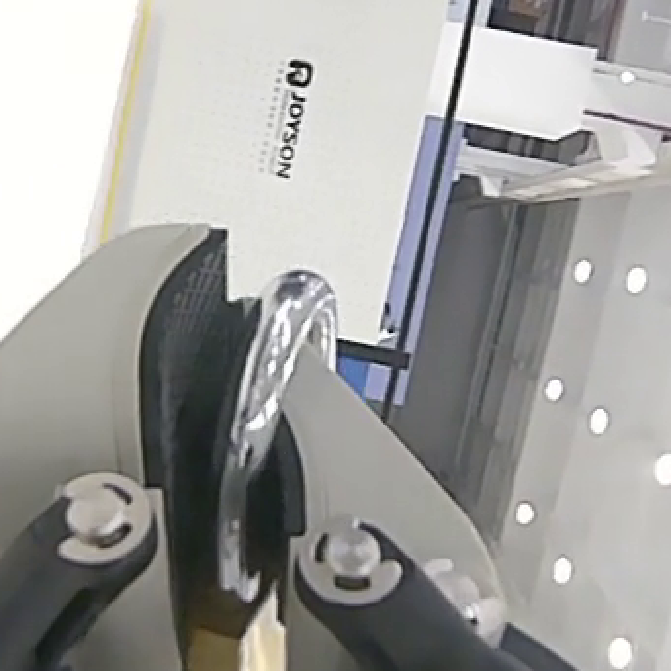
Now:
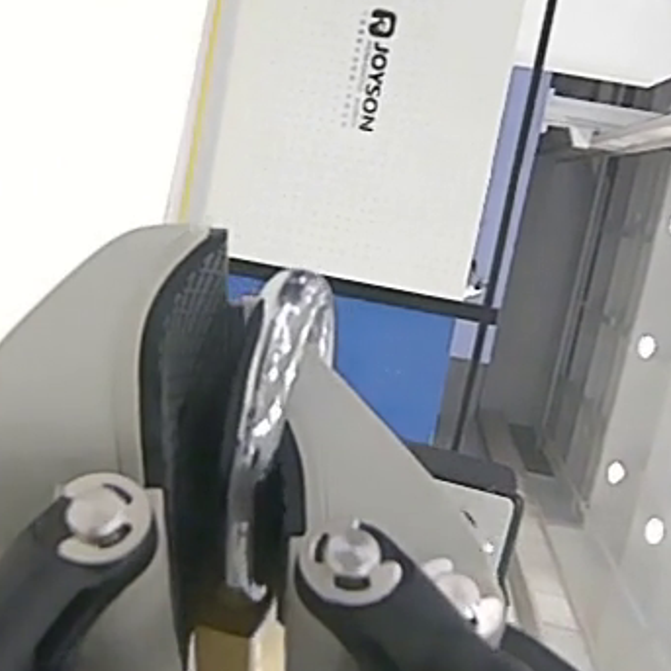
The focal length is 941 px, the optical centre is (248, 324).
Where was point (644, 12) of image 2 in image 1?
[550, 68]
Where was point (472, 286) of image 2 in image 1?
[385, 330]
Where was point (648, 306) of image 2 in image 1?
[555, 350]
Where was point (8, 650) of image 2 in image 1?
on the gripper
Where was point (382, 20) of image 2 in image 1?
[299, 70]
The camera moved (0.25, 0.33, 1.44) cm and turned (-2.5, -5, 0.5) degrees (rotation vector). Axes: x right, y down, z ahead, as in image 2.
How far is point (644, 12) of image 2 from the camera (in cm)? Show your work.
Match in image 1: (550, 68)
Lens distortion: small
Corrected for the turn = (550, 68) rotated by (2.5, 5, -0.5) degrees = (646, 11)
Parallax in x = 646 − 644 = 2 px, too small to triangulate
Estimated depth ≈ 533.4 cm
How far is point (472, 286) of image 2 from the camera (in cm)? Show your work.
Match in image 1: (385, 330)
Lens distortion: small
Corrected for the turn = (385, 330) rotated by (2.5, 5, -0.5) degrees = (470, 287)
Parallax in x = 470 − 472 = -2 px, too small to triangulate
Estimated depth ≈ 301.7 cm
